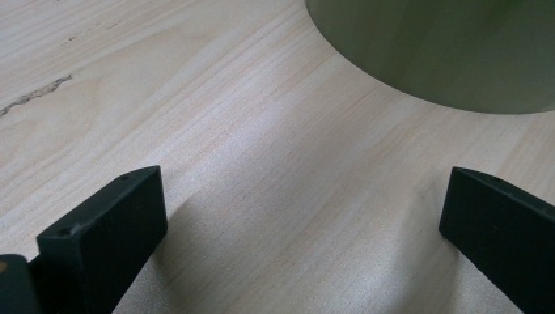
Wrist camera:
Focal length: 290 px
**Question:** Work out which of point <308, 132> and point <511, 251> is closer to the camera.
**Answer:** Should be point <511, 251>.

**Question:** i need the depth for point <363, 153>
In cm, please.
**Answer:** 11.0 cm, roughly.

**Question:** Estimate how far point <257, 22> lies from point <526, 160> in the physical scene. In cm, please.
**Answer:** Roughly 13.1 cm.

